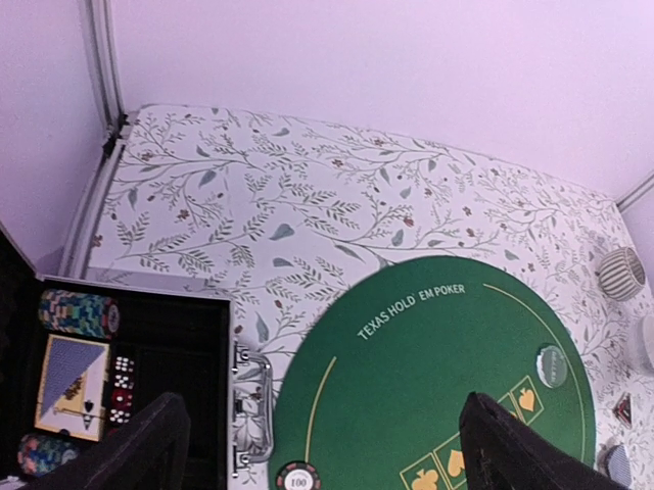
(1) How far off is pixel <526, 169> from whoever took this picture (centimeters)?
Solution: 62.4 cm
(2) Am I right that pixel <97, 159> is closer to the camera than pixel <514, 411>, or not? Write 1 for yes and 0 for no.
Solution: 0
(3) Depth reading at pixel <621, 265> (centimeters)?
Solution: 47.6 cm
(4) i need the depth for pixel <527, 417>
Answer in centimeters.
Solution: 35.7 cm
